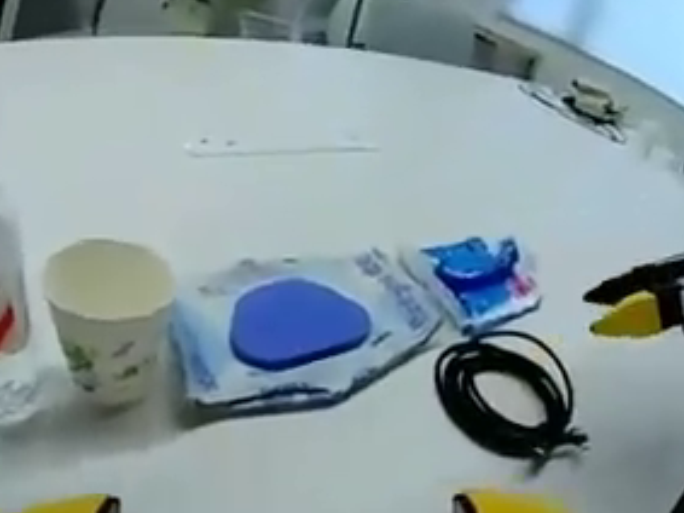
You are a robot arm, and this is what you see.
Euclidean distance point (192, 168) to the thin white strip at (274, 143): 137mm
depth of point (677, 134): 2104mm
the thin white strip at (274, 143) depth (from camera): 632mm
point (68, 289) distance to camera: 234mm
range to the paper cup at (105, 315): 239mm
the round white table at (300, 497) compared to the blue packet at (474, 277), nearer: the round white table
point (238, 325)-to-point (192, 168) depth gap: 194mm
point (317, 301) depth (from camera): 377mm
